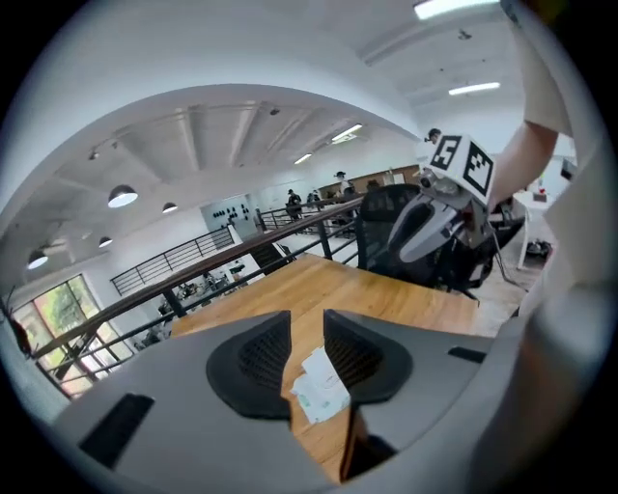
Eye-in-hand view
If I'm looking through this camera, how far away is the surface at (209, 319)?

2.0 ft

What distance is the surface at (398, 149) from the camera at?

13.7 ft

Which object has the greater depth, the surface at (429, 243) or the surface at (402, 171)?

The surface at (402, 171)

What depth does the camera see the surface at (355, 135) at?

14.5 ft

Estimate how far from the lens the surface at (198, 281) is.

19.3 ft

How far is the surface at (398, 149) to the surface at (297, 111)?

12.1 ft

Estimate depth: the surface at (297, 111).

11.2 ft

